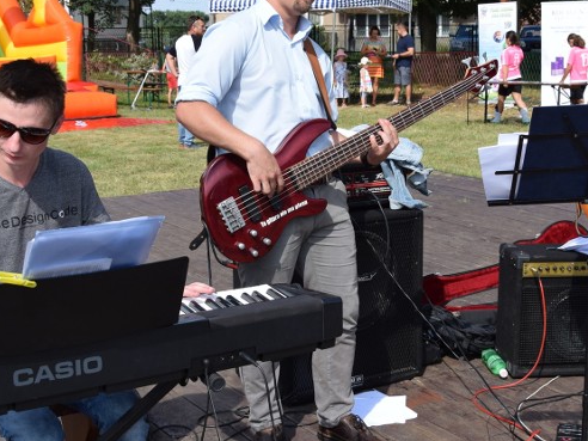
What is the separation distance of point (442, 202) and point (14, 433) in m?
6.50

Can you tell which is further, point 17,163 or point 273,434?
point 273,434

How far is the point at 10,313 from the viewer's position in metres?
1.99

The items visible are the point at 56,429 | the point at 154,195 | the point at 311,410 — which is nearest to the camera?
the point at 56,429

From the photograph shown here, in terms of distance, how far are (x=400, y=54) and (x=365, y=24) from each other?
34115mm

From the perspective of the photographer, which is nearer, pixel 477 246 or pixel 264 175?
pixel 264 175

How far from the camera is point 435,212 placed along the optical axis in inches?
317

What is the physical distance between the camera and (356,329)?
394 centimetres

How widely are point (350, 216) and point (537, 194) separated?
1.04 m

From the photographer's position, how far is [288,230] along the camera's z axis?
3378 millimetres

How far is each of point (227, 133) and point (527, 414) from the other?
1.95 metres

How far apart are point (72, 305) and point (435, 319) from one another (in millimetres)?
2899

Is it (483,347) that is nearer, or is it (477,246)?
(483,347)

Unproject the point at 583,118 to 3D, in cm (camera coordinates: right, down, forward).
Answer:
(101, -35, 290)

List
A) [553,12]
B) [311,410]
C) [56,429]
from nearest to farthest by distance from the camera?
[56,429], [311,410], [553,12]

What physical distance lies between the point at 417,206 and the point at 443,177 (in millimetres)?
5996

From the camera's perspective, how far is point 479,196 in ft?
29.0

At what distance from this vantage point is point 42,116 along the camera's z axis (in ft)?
8.22

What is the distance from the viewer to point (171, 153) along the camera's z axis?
40.3 feet

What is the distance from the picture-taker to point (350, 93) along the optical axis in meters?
22.7

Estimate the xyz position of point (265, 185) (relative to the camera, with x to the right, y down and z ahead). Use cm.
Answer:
(-10, -13, 317)

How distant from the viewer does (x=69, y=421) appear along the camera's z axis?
2.83 metres

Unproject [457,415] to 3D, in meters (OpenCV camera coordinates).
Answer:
(0.75, 0.89, 3.90)
